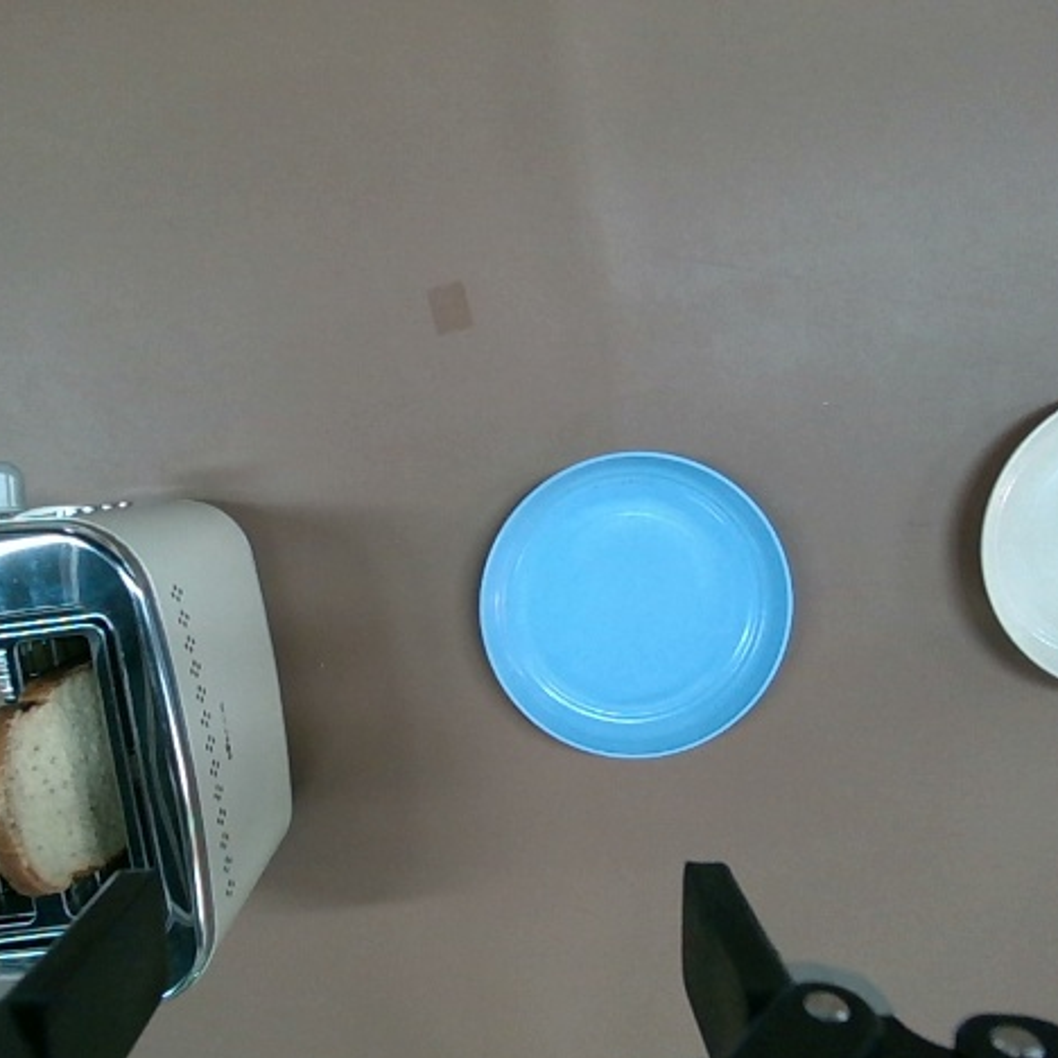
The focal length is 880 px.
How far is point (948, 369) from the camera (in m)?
0.561
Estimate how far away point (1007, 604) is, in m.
0.560
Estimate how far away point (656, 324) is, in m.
0.563
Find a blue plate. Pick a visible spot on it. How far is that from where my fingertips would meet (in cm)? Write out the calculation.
Where the fingertips would meet: pixel (428, 883), depth ≈ 16.4 cm
Blue plate: pixel (636, 602), depth ≈ 57.4 cm
Ahead = object depth - fingertip depth = 57.4 - 16.4 = 41.0 cm
Right of the fingertips ≈ 11.0 cm
Down from the fingertips ≈ -2.9 cm
Distance = √(ahead² + right² + down²) = √(41.0² + 11.0² + (-2.9)²) = 42.5 cm
